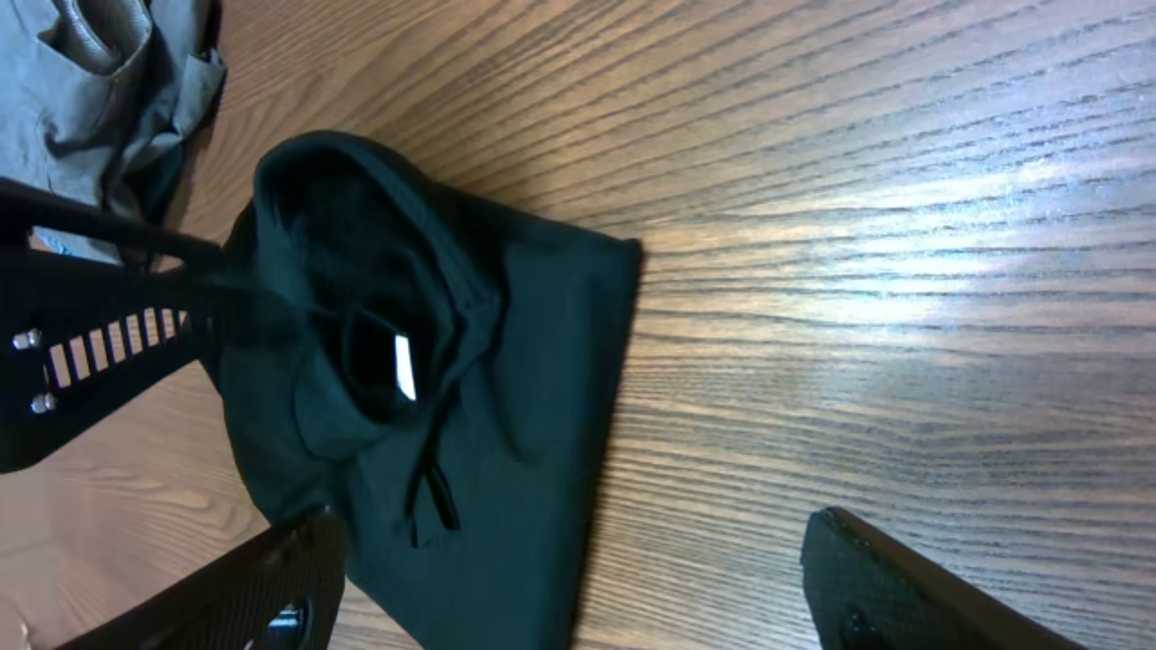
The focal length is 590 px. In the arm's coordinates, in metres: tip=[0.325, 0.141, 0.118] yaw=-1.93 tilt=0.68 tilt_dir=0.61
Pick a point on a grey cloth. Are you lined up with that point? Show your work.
Grey cloth: at (111, 82)
Spot straight below the gripper: (782, 405)
Error right in the image ≈ -0.398 m
Error up in the image ≈ 0.167 m
Image right, in the arm's axes = (cos(yaw), sin(yaw)) = (cos(-1.93), sin(-1.93)) = (-0.352, -0.936)
Image up, in the arm's axes = (-sin(yaw), cos(yaw)) = (0.936, -0.352)
Move = error right × image right + error up × image up = -0.398 × (-0.352, -0.936) + 0.167 × (0.936, -0.352) = (0.296, 0.314) m
Goal = tip + move = (0.325, 0.141) + (0.296, 0.314) = (0.621, 0.455) m
Length of the move = √(0.296² + 0.314²) = 0.432 m
Lined up (within 0.02 m)? 0.432 ≥ 0.02, so no
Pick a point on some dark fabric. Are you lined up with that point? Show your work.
Dark fabric: at (456, 472)
Spot straight below the gripper: (782, 405)
Error right in the image ≈ -0.136 m
Error up in the image ≈ -0.044 m
Image right, in the arm's axes = (cos(yaw), sin(yaw)) = (cos(-1.93), sin(-1.93)) = (-0.352, -0.936)
Image up, in the arm's axes = (-sin(yaw), cos(yaw)) = (0.936, -0.352)
Move = error right × image right + error up × image up = -0.136 × (-0.352, -0.936) + (-0.044) × (0.936, -0.352) = (0.007, 0.143) m
Goal = tip + move = (0.325, 0.141) + (0.007, 0.143) = (0.332, 0.284) m
Length of the move = √(0.007² + 0.143²) = 0.143 m
Lined up (within 0.02 m)? 0.143 ≥ 0.02, so no
